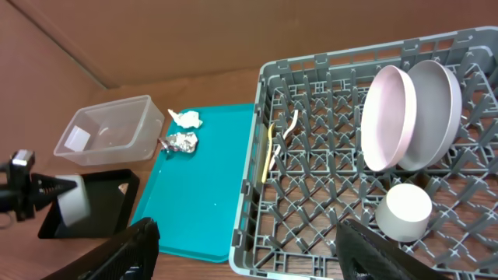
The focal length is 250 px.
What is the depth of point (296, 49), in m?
0.729
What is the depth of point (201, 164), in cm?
67.4
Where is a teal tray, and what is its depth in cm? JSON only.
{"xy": [189, 201], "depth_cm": 62.5}
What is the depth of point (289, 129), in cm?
58.4
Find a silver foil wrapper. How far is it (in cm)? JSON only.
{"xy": [180, 142], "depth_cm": 70.1}
